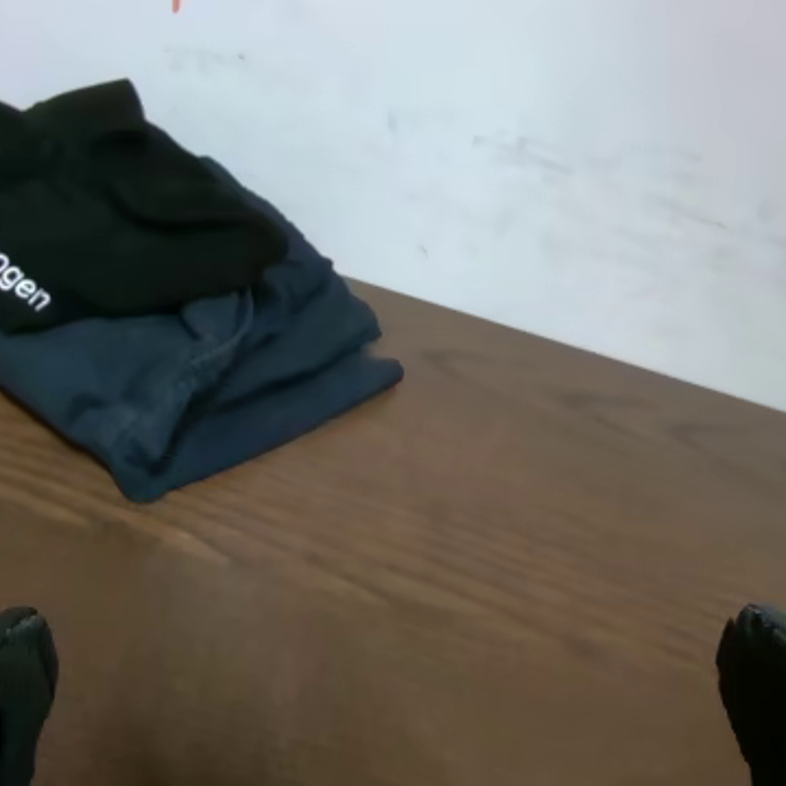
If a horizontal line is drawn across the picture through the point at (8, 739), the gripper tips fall above it.
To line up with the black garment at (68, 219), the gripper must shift left.
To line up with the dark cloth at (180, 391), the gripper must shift left.
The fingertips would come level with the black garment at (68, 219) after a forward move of 11.4 in.
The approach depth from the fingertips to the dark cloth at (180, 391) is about 8.6 in.
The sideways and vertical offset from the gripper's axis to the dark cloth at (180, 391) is 3.8 in left and 2.7 in down.
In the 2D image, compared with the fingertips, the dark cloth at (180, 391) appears higher.
